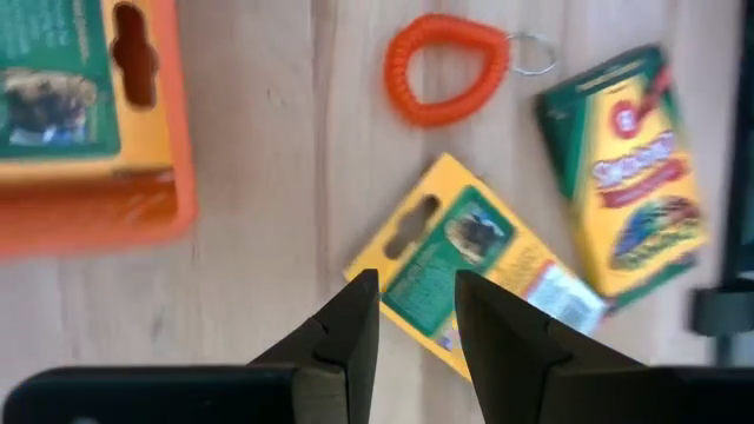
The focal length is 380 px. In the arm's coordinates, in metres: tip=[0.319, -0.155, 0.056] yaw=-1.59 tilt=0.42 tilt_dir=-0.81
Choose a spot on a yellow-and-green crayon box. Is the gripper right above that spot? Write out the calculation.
Yellow-and-green crayon box: at (475, 239)
Where the gripper would land: (367, 254)
Error right in the image ~ 0.047 m
Error up in the image ~ 0.005 m
Image right, in the arm's axes = (cos(yaw), sin(yaw)) = (cos(-1.59), sin(-1.59)) = (-0.019, -1.000)
Image up, in the arm's axes = (-sin(yaw), cos(yaw)) = (1.000, -0.019)
Move = error right * image right + error up * image up = 0.047 * (-0.019, -1.000) + 0.005 * (1.000, -0.019) = (0.004, -0.047) m
Goal = tip + move = (0.319, -0.155) + (0.004, -0.047) = (0.323, -0.202) m
Distance to move = sqrt(0.004**2 + (-0.047)**2) = 0.047 m
Lined up (within 0.02 m)? 0.047 >= 0.02, so no
